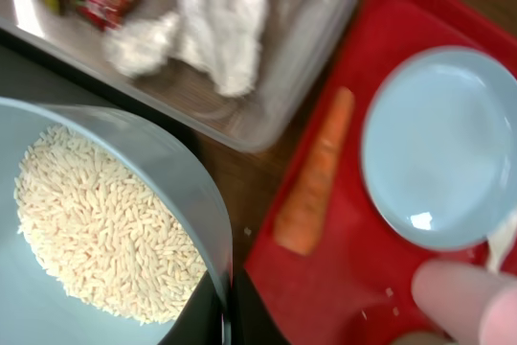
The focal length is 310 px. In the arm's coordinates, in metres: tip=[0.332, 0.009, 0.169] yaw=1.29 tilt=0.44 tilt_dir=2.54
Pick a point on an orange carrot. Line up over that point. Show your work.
Orange carrot: pixel (300, 220)
Where the gripper would land: (196, 203)
Offset right in the image ≈ 0.081 m
Offset up in the image ≈ -0.010 m
Image right, in the arm's axes = (cos(yaw), sin(yaw)) = (cos(1.29), sin(1.29)) = (0.277, 0.961)
Image up, in the arm's axes = (-sin(yaw), cos(yaw)) = (-0.961, 0.277)
Move = offset right × image right + offset up × image up = 0.081 × (0.277, 0.961) + (-0.010) × (-0.961, 0.277) = (0.032, 0.075) m
Target = tip + move = (0.332, 0.009) + (0.032, 0.075) = (0.364, 0.084) m
Length of the move = √(0.032² + 0.075²) = 0.082 m
Already lined up (within 0.02 m)? 0.082 ≥ 0.02, so no
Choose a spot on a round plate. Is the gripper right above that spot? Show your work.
Round plate: pixel (449, 148)
Where the gripper would land: (196, 203)
Offset right in the image ≈ 0.247 m
Offset up in the image ≈ 0.054 m
Image right, in the arm's axes = (cos(yaw), sin(yaw)) = (cos(1.29), sin(1.29)) = (0.277, 0.961)
Image up, in the arm's axes = (-sin(yaw), cos(yaw)) = (-0.961, 0.277)
Move = offset right × image right + offset up × image up = 0.247 × (0.277, 0.961) + 0.054 × (-0.961, 0.277) = (0.017, 0.252) m
Target = tip + move = (0.332, 0.009) + (0.017, 0.252) = (0.349, 0.261) m
Length of the move = √(0.017² + 0.252²) = 0.253 m
Lined up (within 0.02 m)? 0.253 ≥ 0.02, so no
